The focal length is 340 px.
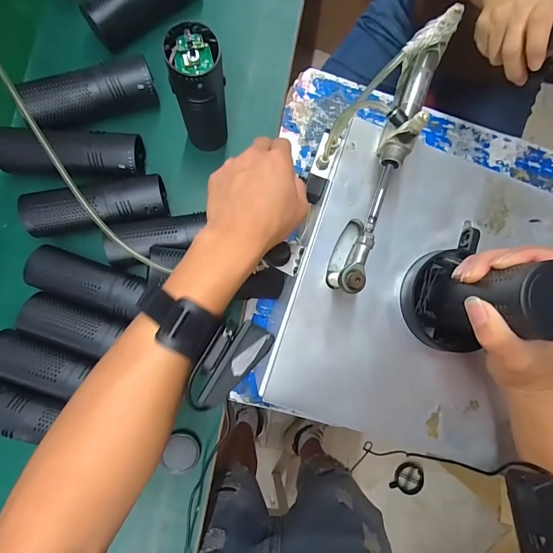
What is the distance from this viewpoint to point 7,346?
0.393 metres

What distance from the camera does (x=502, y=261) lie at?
9.97 inches

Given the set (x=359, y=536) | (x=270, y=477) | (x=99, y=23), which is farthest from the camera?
(x=270, y=477)

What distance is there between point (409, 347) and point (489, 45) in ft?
1.159

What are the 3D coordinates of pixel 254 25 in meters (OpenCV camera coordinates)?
(-0.032, -0.375, 0.504)

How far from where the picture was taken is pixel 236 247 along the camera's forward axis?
25.1 centimetres

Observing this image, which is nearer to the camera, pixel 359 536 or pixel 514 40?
pixel 514 40

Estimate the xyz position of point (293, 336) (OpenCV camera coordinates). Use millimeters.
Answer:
(16, 57, 323)

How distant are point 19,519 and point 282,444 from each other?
108.2 centimetres

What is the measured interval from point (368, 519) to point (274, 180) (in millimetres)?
569

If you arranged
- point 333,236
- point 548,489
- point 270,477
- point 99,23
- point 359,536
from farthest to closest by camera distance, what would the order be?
point 270,477, point 359,536, point 99,23, point 333,236, point 548,489

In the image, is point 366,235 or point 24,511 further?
point 366,235

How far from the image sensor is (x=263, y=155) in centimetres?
27.7

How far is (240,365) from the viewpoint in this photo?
0.830 feet

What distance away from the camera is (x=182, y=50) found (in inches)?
13.05

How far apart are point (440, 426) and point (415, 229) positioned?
0.648ft

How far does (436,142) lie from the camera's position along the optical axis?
0.532m

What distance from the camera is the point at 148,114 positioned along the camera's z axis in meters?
0.474

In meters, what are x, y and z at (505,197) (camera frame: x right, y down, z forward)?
(0.244, -0.084, 0.359)

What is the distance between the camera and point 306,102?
1.683ft

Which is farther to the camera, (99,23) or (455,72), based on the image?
(455,72)

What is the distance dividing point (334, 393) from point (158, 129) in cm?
41.3

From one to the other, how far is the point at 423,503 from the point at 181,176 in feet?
4.554
